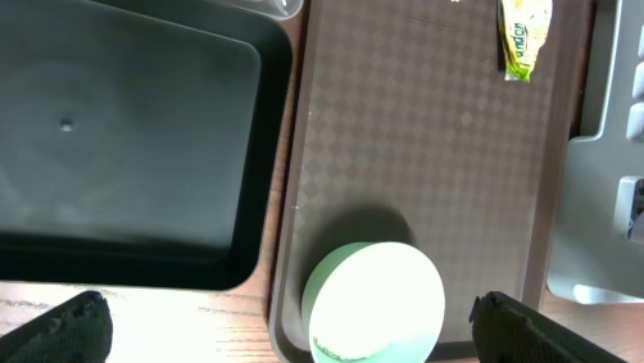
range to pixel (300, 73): 0.326 m.
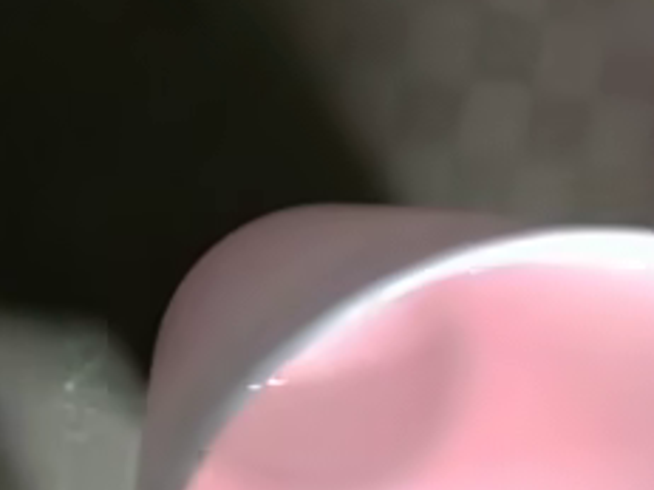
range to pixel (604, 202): 0.178 m.
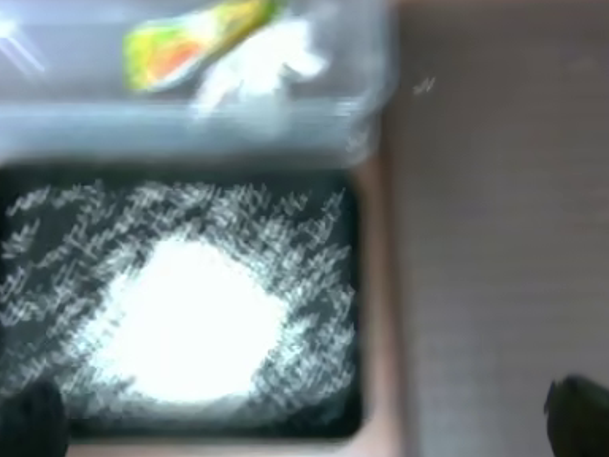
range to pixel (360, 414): 0.366 m.
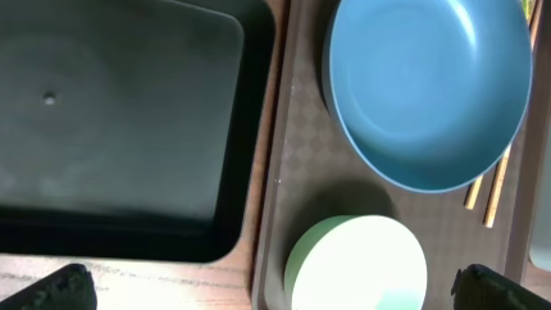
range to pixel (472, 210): 0.414 m.
